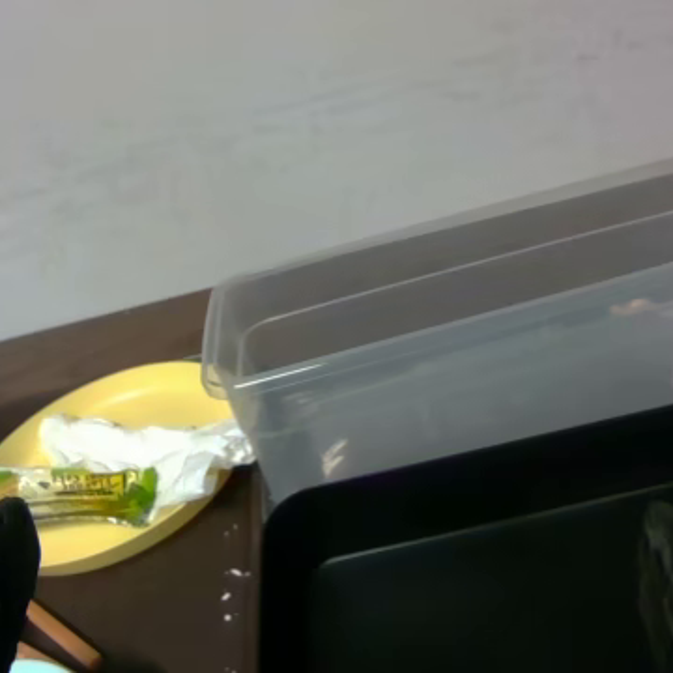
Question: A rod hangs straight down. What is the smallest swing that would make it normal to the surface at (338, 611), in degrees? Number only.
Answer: 1

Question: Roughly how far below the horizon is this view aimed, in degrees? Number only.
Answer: 30

